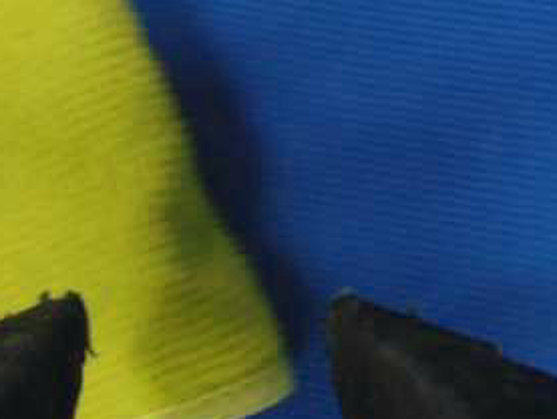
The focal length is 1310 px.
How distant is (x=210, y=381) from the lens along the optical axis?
19.0 centimetres

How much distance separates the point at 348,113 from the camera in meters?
0.200

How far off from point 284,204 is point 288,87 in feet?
0.058

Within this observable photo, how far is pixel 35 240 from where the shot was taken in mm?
188

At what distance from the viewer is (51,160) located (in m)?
0.188

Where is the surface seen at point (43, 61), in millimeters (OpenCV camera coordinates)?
(-34, -22, 189)

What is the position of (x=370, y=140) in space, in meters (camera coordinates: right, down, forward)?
(0.014, -0.010, 0.200)

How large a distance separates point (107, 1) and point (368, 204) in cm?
4.9

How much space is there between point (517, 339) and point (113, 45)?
7.4 centimetres

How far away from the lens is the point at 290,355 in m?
0.197

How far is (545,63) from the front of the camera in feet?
0.657

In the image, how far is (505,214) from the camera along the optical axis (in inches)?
7.85

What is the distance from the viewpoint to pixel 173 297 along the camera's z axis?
0.624ft

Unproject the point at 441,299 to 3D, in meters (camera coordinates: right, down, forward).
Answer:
(0.024, 0.014, 0.199)

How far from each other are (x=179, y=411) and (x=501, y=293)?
0.169 ft

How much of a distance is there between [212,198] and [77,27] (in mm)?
33

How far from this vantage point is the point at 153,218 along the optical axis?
19.1 cm
